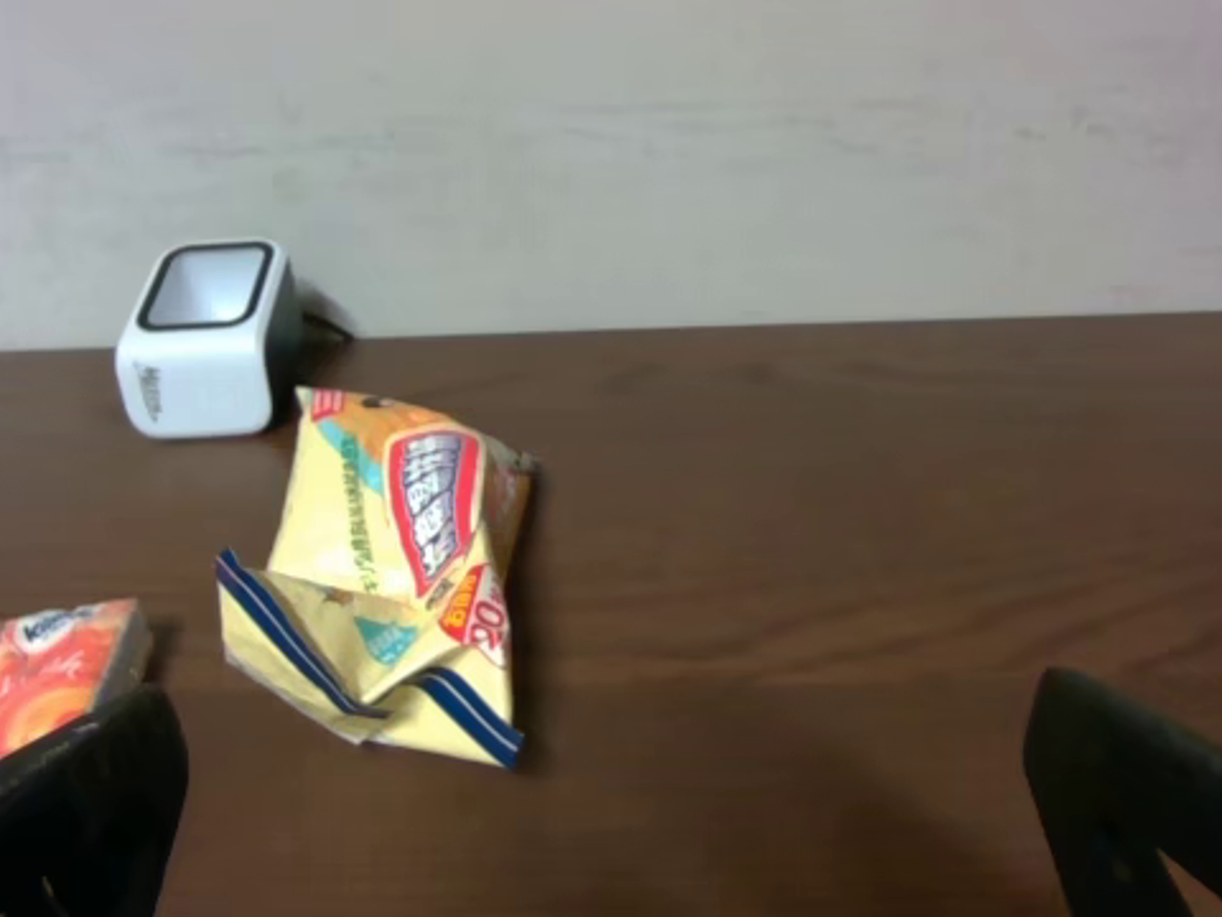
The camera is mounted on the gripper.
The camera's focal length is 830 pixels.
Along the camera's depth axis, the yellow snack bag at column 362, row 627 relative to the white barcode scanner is closer.
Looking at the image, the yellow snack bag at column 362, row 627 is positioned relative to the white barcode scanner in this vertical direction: down.
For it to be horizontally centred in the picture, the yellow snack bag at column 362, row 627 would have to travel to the right.
